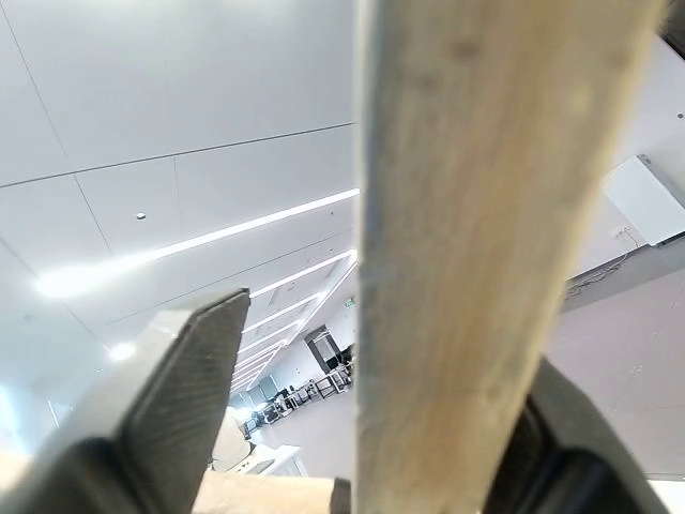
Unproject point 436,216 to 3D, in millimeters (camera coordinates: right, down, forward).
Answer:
(13, -8, 46)

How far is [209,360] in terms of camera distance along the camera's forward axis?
0.076 metres

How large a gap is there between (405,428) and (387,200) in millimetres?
42

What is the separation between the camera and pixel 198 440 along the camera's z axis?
0.072 m

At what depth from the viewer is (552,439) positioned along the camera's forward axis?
5.1cm

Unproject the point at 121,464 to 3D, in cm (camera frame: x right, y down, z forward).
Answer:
(-3.6, 3.1, 5.3)

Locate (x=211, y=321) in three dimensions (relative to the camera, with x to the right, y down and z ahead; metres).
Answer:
(-0.030, 0.011, 0.076)

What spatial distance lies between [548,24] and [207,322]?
0.254 feet

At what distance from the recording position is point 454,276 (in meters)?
0.049

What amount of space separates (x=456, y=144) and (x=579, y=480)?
54mm

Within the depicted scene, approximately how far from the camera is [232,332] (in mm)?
87

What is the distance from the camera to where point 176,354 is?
0.065 metres

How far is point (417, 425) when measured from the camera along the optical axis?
0.059 meters

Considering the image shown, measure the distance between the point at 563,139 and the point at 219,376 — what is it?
8.2 centimetres

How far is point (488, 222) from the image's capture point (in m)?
0.045

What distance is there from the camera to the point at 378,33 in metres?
0.040
